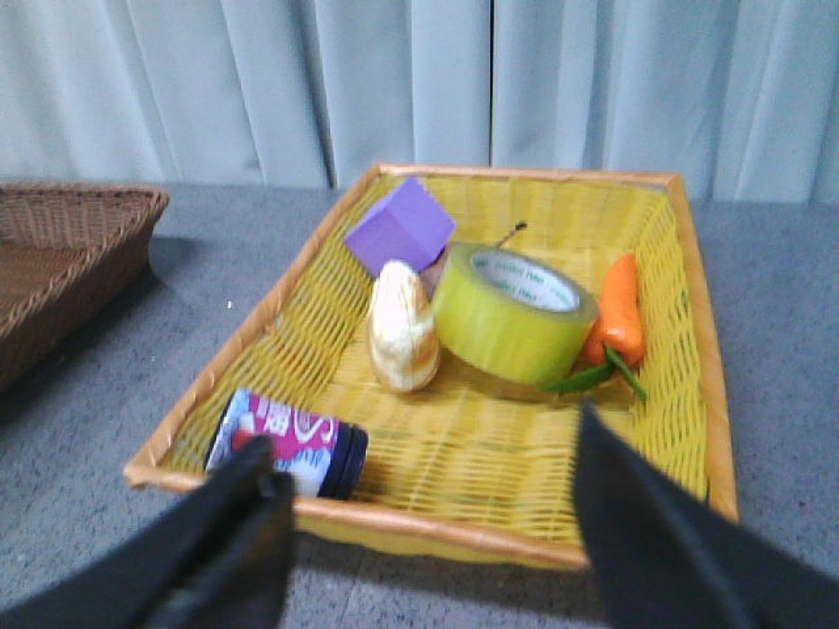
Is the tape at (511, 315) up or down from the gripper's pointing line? down
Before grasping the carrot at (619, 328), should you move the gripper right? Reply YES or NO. YES
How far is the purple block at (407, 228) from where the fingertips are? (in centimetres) 40.3
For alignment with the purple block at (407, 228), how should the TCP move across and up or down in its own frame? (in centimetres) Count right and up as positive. -1.3, -5.5
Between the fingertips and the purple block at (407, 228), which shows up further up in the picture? the purple block at (407, 228)
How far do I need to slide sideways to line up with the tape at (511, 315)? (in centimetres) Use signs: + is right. 5.6
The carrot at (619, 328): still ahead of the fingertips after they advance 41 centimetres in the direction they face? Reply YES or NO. NO
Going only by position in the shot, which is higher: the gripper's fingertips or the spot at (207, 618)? the gripper's fingertips
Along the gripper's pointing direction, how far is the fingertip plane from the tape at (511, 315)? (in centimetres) 27.9
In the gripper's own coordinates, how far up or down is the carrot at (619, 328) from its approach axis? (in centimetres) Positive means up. -10.2
